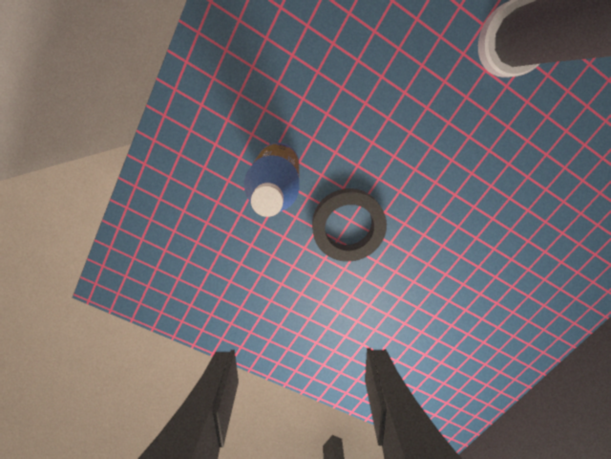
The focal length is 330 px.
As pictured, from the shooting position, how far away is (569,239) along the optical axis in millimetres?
547

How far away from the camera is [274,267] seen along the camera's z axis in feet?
1.825

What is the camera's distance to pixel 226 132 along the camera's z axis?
474 mm

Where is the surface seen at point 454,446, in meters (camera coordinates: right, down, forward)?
(0.331, 0.478, 0.730)

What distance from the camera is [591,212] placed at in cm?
53.0

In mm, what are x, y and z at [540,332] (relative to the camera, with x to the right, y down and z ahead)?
(440, 192, 617)

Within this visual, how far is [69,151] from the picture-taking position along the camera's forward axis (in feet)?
3.070

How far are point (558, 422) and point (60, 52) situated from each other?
1237 mm

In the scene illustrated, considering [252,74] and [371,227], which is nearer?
[252,74]

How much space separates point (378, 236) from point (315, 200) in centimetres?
11.3

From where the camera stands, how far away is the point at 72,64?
2.518 ft

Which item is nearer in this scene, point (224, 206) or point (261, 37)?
point (261, 37)

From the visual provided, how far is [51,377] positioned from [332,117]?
220.4 cm

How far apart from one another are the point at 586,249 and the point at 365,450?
2058 millimetres

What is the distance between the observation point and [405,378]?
653 mm

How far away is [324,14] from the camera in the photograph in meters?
0.422

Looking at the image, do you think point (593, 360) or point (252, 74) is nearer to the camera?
point (252, 74)
